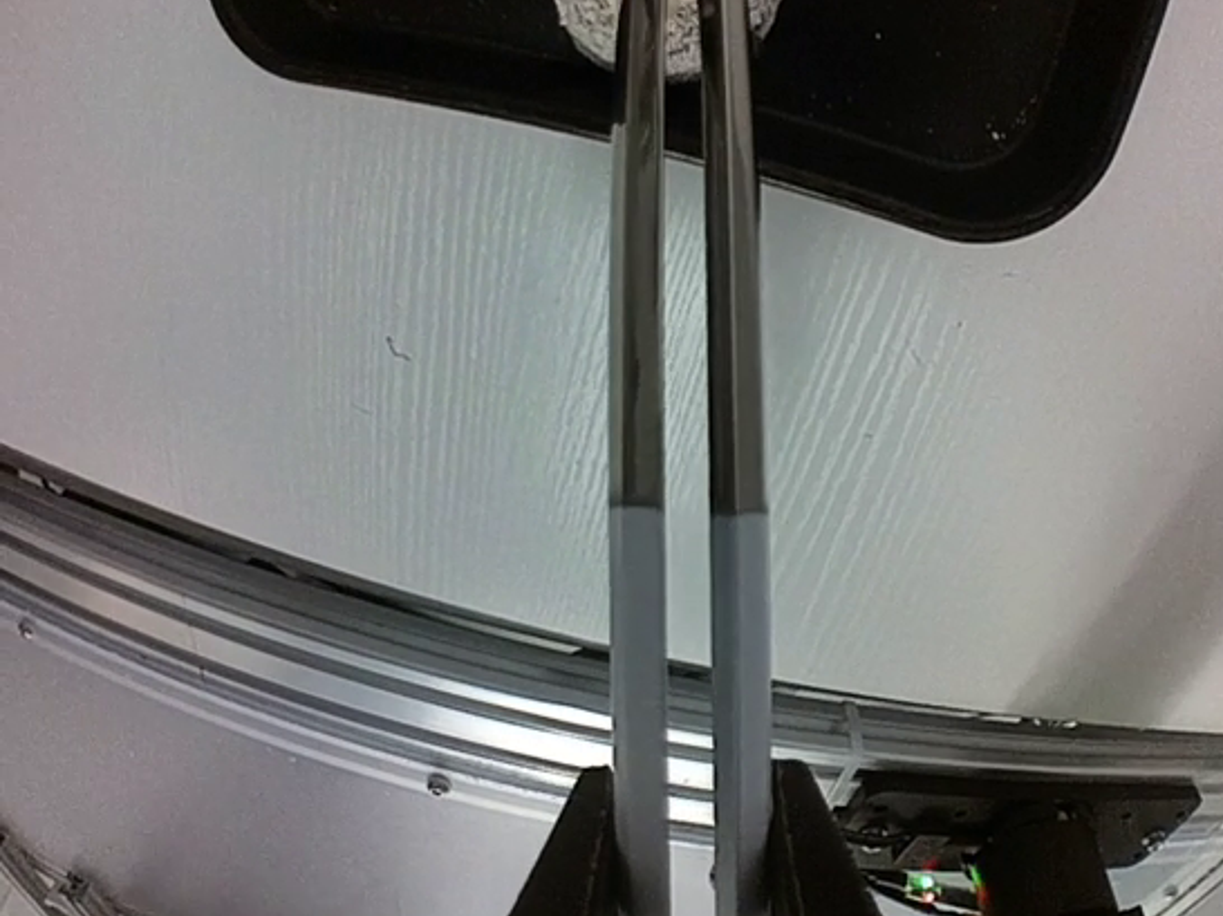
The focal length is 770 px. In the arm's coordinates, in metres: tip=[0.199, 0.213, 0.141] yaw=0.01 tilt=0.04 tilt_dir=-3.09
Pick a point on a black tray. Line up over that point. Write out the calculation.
Black tray: at (1006, 72)
Spot straight below the gripper: (714, 364)
Offset right in the picture ≈ 0.079 m
Offset up in the picture ≈ 0.087 m
Picture right, in the arm's axes = (cos(yaw), sin(yaw)) = (cos(0.01), sin(0.01)) = (1.000, 0.010)
Picture up, in the arm's axes = (-sin(yaw), cos(yaw)) = (-0.010, 1.000)
Move = offset right × picture right + offset up × picture up = 0.079 × (1.000, 0.010) + 0.087 × (-0.010, 1.000) = (0.078, 0.088) m
Goal = tip + move = (0.199, 0.213) + (0.078, 0.088) = (0.277, 0.301) m
Length of the move = √(0.078² + 0.088²) = 0.118 m
Already lined up (within 0.02 m)? 0.118 ≥ 0.02, so no
